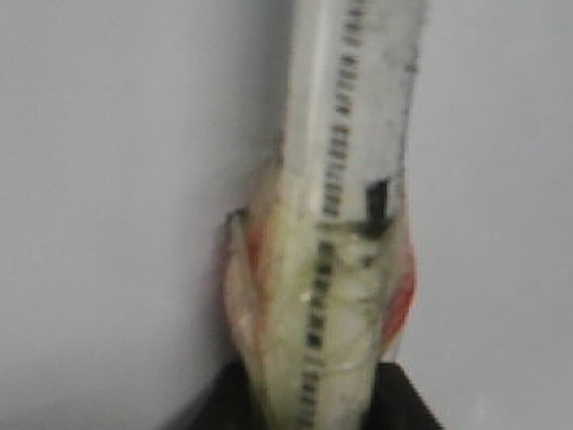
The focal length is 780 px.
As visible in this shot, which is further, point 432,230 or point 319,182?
point 432,230

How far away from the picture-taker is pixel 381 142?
88 mm

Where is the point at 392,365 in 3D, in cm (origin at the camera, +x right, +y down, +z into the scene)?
(1.5, 2.2, 11.3)

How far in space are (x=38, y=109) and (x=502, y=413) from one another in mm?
88

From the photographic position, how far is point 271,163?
97 millimetres

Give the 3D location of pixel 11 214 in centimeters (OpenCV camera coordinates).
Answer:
(-3.2, 0.0, 9.2)

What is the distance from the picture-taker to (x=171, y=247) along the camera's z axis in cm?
9.9

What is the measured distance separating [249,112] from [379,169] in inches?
0.71

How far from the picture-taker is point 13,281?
0.095 metres

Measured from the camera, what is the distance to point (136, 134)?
9.4cm

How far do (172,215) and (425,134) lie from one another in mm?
37

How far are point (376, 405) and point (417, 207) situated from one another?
2.9 cm

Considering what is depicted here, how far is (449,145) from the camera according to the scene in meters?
0.111

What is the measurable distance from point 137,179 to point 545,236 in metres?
0.065

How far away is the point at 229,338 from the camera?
0.107 meters

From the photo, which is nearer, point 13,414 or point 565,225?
point 13,414

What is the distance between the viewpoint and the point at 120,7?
0.089 meters

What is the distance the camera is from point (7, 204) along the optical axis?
0.092 m

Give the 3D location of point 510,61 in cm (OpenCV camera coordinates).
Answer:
(3.2, -2.2, 11.0)

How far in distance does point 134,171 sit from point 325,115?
0.025 metres
